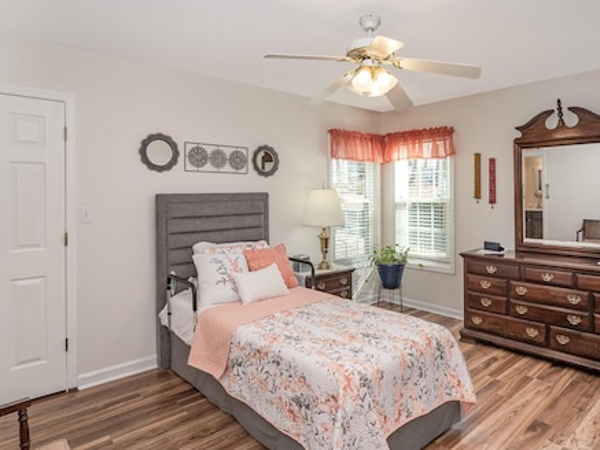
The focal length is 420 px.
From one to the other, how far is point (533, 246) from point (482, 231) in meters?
0.61

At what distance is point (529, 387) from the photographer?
3.04 meters

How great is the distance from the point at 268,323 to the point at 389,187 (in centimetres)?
315

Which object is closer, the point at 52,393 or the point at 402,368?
the point at 402,368

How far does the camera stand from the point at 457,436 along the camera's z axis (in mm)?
2490

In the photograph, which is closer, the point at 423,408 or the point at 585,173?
the point at 423,408

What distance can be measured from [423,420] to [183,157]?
2821 millimetres

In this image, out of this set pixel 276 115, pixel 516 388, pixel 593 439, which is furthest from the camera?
pixel 276 115

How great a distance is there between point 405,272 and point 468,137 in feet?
6.10

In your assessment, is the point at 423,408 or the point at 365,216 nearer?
the point at 423,408

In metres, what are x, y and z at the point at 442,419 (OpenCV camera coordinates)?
(0.87, 1.17, 2.49)

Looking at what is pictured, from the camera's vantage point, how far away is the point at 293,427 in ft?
7.13

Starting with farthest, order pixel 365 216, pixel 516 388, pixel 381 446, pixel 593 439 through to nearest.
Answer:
pixel 365 216, pixel 516 388, pixel 593 439, pixel 381 446

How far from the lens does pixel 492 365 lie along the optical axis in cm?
346

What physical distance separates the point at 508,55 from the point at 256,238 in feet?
9.07

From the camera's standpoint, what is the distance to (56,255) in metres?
3.25

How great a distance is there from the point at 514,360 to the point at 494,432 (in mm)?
1240

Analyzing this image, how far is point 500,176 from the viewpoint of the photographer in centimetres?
423

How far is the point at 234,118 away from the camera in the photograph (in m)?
4.05

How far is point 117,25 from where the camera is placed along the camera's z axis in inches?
109

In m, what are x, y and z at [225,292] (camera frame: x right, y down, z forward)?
(-0.55, 0.51, 3.26)

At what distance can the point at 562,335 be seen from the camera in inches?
131

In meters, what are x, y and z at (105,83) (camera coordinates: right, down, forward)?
(-1.52, -1.12, 3.36)
